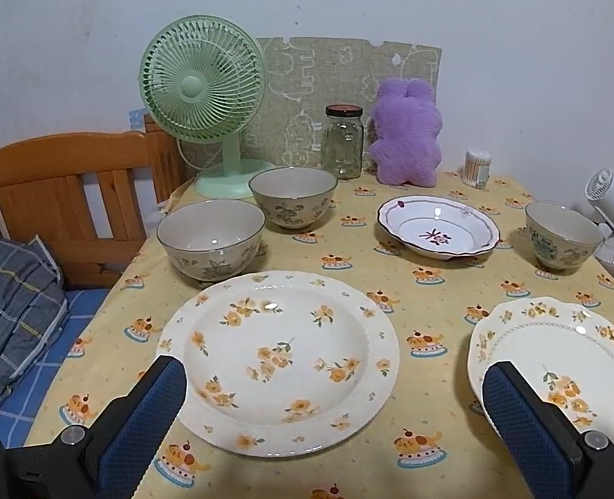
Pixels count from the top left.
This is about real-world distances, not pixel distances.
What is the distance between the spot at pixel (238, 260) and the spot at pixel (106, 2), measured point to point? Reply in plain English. About 71.0 centimeters.
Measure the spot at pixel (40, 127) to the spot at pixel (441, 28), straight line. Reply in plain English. Estimated: 99.4 centimeters.
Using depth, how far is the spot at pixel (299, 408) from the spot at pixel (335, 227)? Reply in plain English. Estimated: 31.4 centimeters.
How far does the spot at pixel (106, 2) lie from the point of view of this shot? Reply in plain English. Maybe 56.8 centimeters.
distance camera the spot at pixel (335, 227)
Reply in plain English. I'd estimate 53.0 centimeters.
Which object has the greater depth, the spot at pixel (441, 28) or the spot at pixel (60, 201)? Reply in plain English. Looks like the spot at pixel (60, 201).
